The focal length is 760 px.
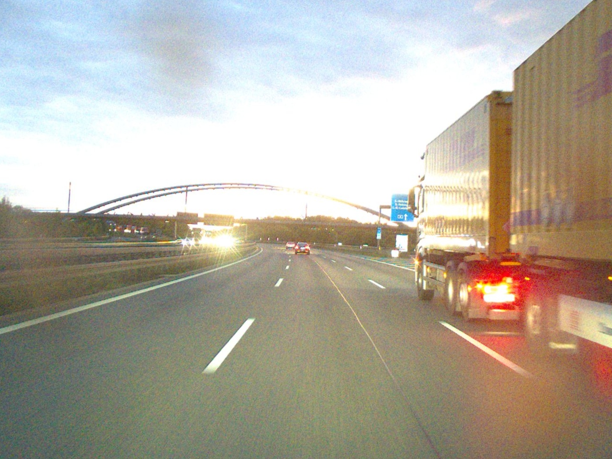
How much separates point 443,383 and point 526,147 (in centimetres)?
477

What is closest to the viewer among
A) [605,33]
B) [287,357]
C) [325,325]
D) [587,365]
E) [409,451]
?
[409,451]

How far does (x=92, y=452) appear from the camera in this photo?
5.65 metres

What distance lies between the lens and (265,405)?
23.5 feet

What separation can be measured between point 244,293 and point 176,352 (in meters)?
12.1

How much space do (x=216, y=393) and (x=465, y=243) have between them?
8278 millimetres

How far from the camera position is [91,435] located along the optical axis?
20.0 ft

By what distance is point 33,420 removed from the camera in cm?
657

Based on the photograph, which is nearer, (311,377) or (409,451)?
(409,451)

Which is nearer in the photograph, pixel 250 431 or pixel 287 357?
pixel 250 431

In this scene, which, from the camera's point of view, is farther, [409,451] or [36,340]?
[36,340]

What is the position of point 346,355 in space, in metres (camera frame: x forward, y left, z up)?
(10.33, -0.55, -1.64)

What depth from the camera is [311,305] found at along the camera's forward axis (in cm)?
1864

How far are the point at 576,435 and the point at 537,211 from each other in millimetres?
4403

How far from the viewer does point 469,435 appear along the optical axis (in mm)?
6072

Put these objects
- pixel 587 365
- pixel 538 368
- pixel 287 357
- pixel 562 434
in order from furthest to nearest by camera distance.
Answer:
pixel 287 357 → pixel 538 368 → pixel 587 365 → pixel 562 434

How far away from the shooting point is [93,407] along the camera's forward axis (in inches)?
278

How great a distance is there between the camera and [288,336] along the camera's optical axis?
40.7 feet

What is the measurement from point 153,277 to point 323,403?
74.3 feet

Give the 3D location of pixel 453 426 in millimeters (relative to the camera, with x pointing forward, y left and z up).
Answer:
(6313, -1236, -1572)

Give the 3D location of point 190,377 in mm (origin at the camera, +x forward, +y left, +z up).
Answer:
(8619, 1298, -1589)

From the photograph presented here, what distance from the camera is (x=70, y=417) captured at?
669cm

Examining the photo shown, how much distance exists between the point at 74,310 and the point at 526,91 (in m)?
10.2
